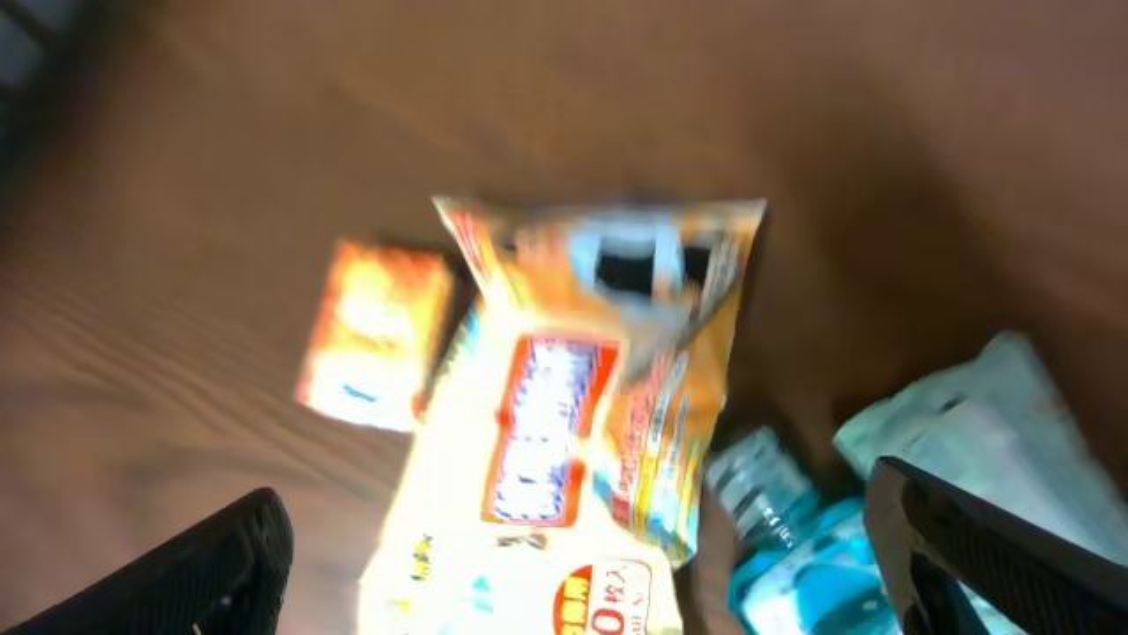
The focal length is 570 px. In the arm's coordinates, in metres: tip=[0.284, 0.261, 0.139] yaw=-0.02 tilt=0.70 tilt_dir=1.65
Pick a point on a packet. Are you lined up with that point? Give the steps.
Packet: at (390, 288)
Spot straight below the gripper: (585, 497)
Gap right in the picture ≈ -0.081 m
Gap up in the picture ≈ 0.082 m
Picture right, in the arm's axes = (cos(yaw), sin(yaw)) = (cos(-0.02), sin(-0.02)) = (1.000, -0.020)
Picture up, in the arm's axes = (-sin(yaw), cos(yaw)) = (0.020, 1.000)
Move = gap right * picture right + gap up * picture up = -0.081 * (1.000, -0.020) + 0.082 * (0.020, 1.000) = (-0.079, 0.084) m
Goal = tip + move = (0.284, 0.261) + (-0.079, 0.084) = (0.205, 0.345) m
Distance to move = sqrt((-0.079)^2 + 0.084^2) = 0.115 m
Lined up (within 0.02 m)? 0.115 >= 0.02, so no
